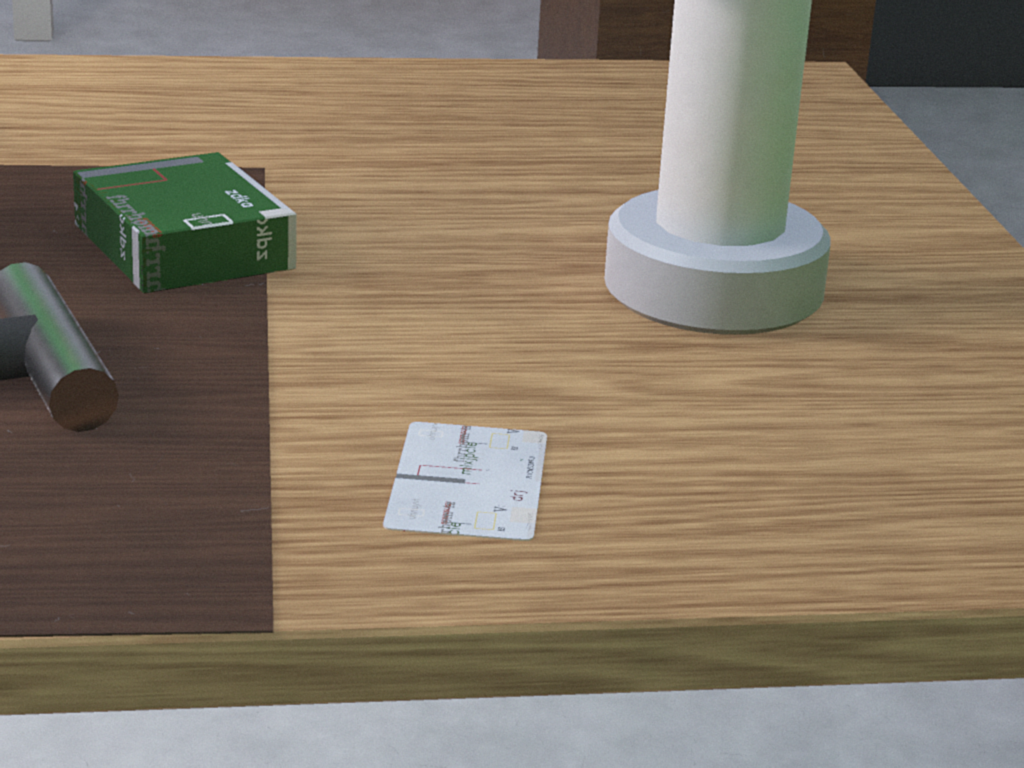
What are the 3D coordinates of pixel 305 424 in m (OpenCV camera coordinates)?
(-0.081, 0.016, 0.817)

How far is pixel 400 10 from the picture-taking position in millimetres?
4085

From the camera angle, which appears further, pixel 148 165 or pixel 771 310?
pixel 148 165

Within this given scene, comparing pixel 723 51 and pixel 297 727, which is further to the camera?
pixel 297 727

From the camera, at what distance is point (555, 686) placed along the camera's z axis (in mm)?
704

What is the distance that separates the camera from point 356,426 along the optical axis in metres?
0.818

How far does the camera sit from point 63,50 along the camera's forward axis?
3731 millimetres

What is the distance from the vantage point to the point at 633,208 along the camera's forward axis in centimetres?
95.4

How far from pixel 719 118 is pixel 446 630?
0.304m

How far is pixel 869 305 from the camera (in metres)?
0.956

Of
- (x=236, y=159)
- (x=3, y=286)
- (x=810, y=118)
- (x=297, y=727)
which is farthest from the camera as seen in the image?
(x=297, y=727)

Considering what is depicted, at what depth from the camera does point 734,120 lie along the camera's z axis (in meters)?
0.893

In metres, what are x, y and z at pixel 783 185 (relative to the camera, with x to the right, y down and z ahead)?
(0.120, -0.087, 0.920)

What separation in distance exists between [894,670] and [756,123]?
275mm

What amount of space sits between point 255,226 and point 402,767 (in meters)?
0.998

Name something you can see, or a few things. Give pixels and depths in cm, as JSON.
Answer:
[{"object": "box", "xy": [184, 221], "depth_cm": 92.7}]

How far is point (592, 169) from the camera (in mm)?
1105

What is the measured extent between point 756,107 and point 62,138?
1.325 feet
